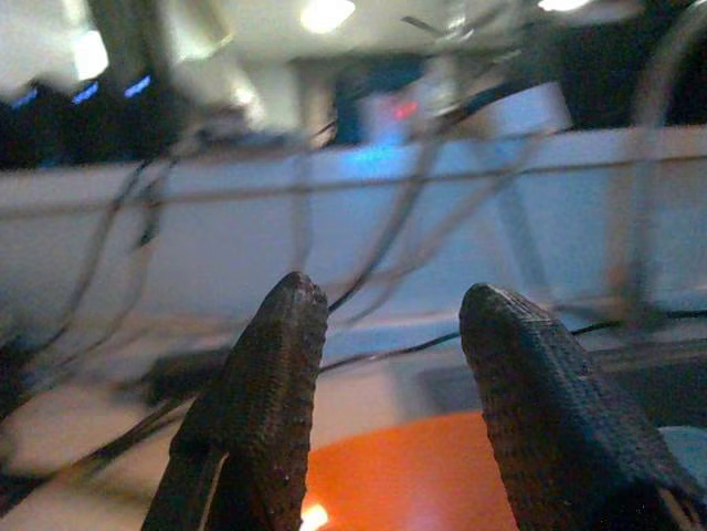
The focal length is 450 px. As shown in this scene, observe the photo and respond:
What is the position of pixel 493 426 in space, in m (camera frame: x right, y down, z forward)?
(0.026, 0.029, 0.082)

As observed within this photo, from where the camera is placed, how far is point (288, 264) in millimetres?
489

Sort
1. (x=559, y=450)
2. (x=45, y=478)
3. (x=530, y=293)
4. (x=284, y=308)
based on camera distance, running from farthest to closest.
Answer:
(x=530, y=293)
(x=45, y=478)
(x=284, y=308)
(x=559, y=450)

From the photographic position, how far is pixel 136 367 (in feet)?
1.560

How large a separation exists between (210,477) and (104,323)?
49.2cm

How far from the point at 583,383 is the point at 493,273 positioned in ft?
1.552

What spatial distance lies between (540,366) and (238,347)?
0.160ft

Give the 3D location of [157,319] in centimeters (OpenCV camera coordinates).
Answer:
(-21.2, 5.2, 48.3)

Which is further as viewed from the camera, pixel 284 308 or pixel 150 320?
pixel 150 320

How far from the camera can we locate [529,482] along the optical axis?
0.222ft

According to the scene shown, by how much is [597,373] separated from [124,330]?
1.661ft

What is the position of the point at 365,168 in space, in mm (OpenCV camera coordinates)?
(14, -109, 467)

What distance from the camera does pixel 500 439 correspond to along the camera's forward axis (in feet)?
0.255

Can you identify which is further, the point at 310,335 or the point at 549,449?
the point at 310,335

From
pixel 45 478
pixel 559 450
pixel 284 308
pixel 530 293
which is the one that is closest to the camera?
pixel 559 450

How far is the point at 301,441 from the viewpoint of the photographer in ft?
0.239

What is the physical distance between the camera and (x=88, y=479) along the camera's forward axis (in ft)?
1.114

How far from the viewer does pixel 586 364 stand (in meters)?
0.067

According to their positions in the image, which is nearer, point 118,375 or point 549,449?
point 549,449

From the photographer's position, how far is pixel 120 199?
455 mm

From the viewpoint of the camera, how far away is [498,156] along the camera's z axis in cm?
47.1
